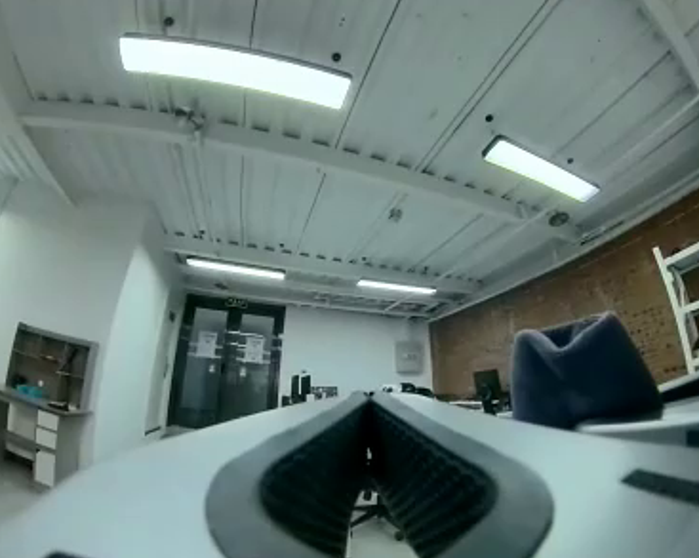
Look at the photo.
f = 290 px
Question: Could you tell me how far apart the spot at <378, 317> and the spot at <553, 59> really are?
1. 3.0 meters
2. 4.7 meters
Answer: 2

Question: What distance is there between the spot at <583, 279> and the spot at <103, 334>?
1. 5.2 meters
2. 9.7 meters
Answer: 1

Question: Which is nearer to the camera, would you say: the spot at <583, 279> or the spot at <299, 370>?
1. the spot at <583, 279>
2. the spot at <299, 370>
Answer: 1

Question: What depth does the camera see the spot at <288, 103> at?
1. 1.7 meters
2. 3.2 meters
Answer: 1

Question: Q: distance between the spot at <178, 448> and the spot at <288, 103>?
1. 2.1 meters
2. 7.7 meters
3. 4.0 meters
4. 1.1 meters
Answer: 1

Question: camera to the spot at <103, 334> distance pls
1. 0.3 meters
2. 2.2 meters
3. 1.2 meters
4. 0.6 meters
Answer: 2

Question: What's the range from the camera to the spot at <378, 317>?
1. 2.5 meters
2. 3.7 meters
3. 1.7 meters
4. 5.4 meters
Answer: 4

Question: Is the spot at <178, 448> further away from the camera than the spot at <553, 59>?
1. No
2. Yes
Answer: 1

